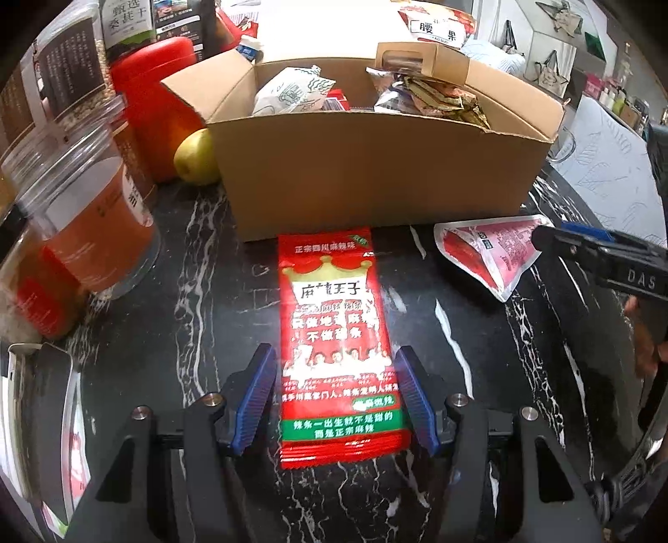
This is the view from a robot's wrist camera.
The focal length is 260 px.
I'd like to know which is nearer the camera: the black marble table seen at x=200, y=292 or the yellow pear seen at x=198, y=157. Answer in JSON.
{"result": "black marble table"}
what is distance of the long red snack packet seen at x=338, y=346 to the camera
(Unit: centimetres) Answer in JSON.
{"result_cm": 12}
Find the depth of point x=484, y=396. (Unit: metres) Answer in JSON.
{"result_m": 0.11}
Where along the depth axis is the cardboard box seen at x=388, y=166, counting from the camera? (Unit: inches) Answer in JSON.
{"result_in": 5}
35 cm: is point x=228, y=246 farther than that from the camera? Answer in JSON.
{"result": false}
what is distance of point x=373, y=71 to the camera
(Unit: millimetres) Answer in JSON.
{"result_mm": 234}
